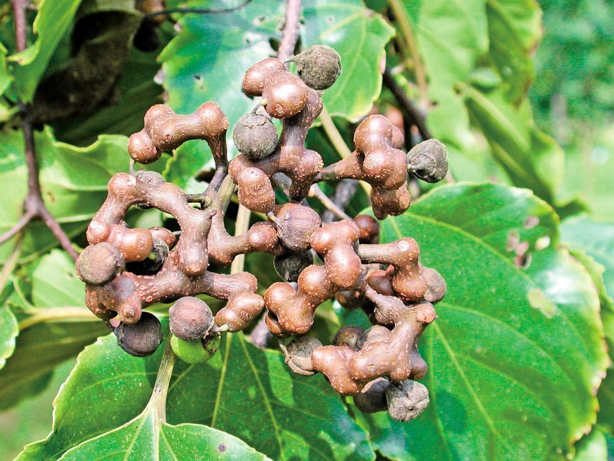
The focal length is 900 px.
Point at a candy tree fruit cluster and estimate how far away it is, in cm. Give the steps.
Position in the image: (282, 236)
Endpoints: (110, 181), (438, 300)
Span in pixels = sqrt((438 - 110)^2 + (300 - 181)^2) = 349 px
Real span ≈ 5.8 cm
Distance from the camera = focal length * real span / span in pixels = 900 * 5.8 / 349 = 15.0 cm
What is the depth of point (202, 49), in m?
0.202
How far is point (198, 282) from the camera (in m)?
0.146
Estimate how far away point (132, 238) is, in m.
0.141
